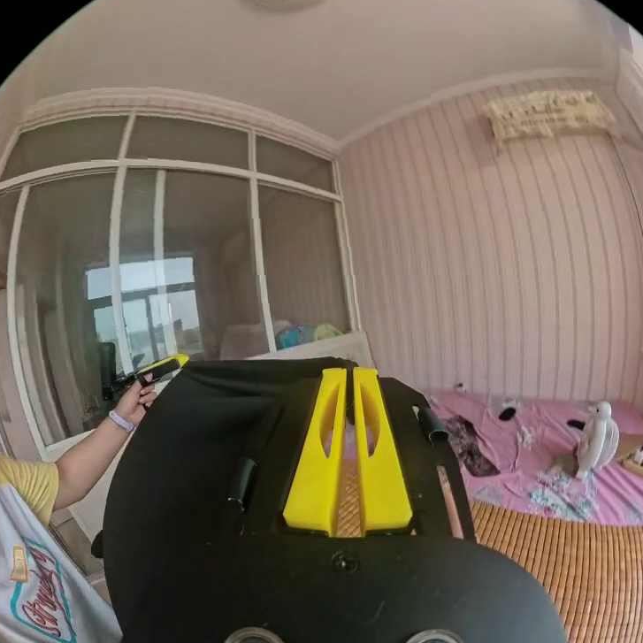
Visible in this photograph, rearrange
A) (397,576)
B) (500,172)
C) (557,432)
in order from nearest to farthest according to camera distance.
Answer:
(397,576) → (557,432) → (500,172)

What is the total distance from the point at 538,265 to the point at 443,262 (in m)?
0.720

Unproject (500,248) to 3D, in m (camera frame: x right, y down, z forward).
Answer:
(1.241, -0.573, 1.458)

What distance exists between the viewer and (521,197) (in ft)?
4.198

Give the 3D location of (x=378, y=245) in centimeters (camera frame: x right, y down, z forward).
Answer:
(49.4, -69.7, 217.3)

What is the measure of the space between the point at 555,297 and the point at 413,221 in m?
1.244

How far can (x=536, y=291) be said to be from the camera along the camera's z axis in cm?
130.7

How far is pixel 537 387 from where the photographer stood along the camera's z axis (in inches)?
51.84

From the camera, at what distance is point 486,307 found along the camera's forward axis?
5.201 feet

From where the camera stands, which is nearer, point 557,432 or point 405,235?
point 557,432

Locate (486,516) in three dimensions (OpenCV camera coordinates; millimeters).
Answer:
(583, 671, 566)

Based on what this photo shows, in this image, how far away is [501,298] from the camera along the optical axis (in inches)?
58.81

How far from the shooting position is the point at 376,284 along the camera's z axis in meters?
2.230

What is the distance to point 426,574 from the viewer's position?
29 millimetres

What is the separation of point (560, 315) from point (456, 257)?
87.4 centimetres

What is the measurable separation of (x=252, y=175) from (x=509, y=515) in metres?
2.523

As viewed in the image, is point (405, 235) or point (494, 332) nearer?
point (494, 332)

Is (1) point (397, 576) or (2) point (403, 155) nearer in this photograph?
(1) point (397, 576)

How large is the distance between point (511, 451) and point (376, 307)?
5.368 feet

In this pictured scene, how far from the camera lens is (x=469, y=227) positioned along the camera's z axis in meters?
1.601

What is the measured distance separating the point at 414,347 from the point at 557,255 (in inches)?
53.65

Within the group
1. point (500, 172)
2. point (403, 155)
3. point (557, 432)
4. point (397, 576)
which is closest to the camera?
point (397, 576)

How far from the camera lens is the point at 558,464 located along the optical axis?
0.636 metres
